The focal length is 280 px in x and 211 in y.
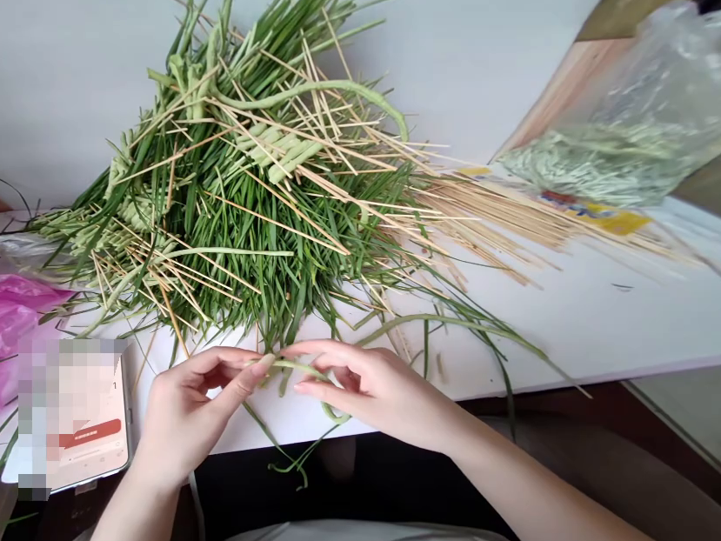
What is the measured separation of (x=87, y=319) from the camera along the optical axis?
0.285 metres

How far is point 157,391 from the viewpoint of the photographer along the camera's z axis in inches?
6.04

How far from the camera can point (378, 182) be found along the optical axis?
0.406 meters

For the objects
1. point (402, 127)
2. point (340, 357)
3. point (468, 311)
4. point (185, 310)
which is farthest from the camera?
point (468, 311)

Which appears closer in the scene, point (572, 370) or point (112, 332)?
point (112, 332)

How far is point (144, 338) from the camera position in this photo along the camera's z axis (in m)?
0.274

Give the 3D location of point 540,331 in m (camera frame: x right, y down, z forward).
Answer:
(0.199, 0.097, 0.386)

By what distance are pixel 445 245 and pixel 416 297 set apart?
147 mm

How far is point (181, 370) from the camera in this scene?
0.545 ft

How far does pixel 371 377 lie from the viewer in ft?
0.653

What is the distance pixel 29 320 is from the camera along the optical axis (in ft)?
0.761

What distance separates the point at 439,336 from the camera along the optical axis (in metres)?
0.359

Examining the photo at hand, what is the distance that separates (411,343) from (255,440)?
214 mm

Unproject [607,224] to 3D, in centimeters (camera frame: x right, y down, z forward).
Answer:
(36.8, -9.1, 56.8)

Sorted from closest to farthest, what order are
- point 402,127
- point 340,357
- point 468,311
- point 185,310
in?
point 340,357 < point 185,310 < point 402,127 < point 468,311

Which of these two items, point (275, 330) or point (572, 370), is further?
point (572, 370)

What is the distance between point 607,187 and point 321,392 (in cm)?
65.3

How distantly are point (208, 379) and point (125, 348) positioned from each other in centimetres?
15.2

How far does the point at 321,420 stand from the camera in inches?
9.94

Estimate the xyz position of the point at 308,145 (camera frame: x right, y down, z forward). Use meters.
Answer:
(-0.056, -0.170, 0.296)

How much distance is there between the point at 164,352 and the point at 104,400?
0.263ft

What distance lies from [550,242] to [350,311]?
0.357 m
